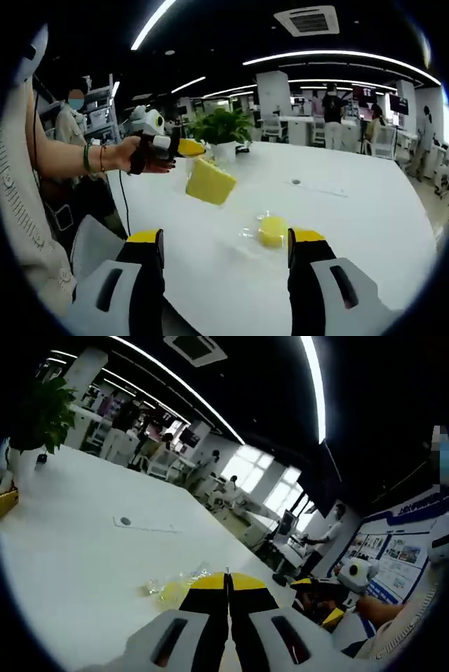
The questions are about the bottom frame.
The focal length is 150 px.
Input: Which one is more in the foreground, the crumpled wrapper near (x=172, y=586) or the surface at (x=292, y=496)?
Output: the crumpled wrapper near (x=172, y=586)
Input: Which one is more in the foreground, the surface at (x=147, y=481) or the surface at (x=212, y=462)?
Output: the surface at (x=147, y=481)
Input: Which one is more in the foreground, the surface at (x=310, y=422) or the surface at (x=254, y=507)?
Output: the surface at (x=310, y=422)
Input: Which one is more in the foreground, the surface at (x=295, y=518) or the surface at (x=288, y=451)?
Output: the surface at (x=295, y=518)
